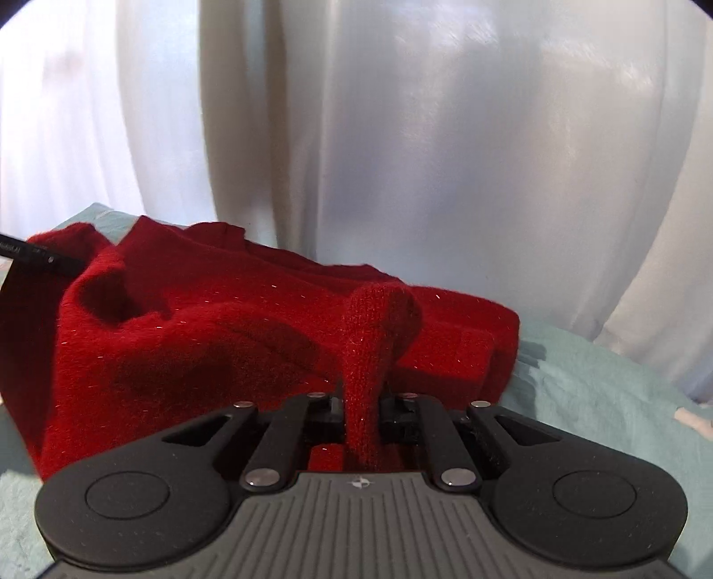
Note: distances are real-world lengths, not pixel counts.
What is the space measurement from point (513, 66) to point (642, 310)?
27.7 cm

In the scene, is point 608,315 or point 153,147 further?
point 153,147

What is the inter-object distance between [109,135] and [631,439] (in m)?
0.81

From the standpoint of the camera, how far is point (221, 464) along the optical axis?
0.06 m

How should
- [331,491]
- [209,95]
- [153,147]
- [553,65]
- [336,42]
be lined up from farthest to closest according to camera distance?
[153,147]
[209,95]
[336,42]
[553,65]
[331,491]

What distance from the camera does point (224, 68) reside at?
287 mm

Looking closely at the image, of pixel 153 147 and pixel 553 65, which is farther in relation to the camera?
pixel 153 147

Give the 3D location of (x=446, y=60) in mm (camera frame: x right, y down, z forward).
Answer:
(72, -210, 224)

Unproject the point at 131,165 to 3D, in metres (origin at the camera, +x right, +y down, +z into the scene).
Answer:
(-0.402, -0.242, 0.440)

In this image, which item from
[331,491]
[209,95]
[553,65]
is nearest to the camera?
[331,491]

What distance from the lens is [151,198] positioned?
0.47 metres

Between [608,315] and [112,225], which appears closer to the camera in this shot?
[608,315]

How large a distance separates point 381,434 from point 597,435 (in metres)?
0.20

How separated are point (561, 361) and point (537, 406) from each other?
6.4cm

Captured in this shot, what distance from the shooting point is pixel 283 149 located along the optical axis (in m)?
0.34

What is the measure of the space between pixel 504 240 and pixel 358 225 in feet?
0.52

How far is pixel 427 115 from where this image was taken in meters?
0.26

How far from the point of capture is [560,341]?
0.911 feet

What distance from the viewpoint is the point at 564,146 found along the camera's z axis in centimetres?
22.5

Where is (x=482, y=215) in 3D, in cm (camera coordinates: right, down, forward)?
(11.7, -8.6, 30.3)

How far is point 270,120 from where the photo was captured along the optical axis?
0.33 m

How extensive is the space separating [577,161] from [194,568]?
0.33 meters

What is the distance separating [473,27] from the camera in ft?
0.64
